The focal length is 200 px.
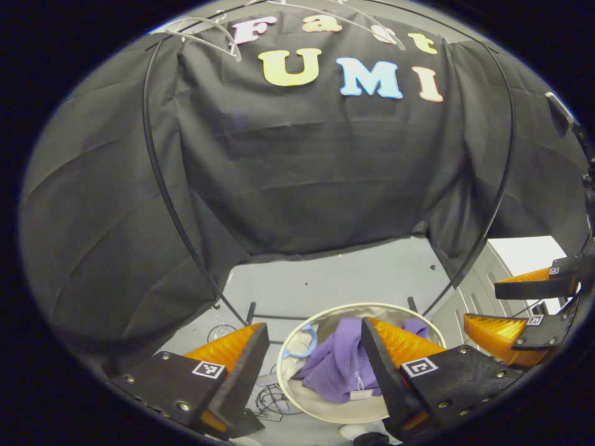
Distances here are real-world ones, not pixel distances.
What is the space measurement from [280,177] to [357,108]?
20.94 inches

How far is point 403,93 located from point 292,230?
3.374 feet

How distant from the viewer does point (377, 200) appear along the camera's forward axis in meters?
0.972

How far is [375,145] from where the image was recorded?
0.819 meters

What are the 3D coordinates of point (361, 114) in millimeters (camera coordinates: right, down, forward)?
(286, -566, 749)

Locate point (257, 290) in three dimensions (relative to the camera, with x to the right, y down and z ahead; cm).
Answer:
(-22.1, 41.7, 100.5)

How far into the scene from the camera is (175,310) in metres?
0.846

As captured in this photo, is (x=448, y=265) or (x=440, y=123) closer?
(x=440, y=123)

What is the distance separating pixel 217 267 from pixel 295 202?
652mm

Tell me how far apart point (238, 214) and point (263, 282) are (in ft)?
1.491

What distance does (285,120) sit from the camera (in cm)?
79.3

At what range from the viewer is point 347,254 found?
115.8 centimetres

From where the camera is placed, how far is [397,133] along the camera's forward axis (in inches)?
30.42

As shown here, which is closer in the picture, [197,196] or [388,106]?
[388,106]

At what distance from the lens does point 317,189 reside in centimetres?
96.5

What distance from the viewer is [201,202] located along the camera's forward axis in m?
1.006
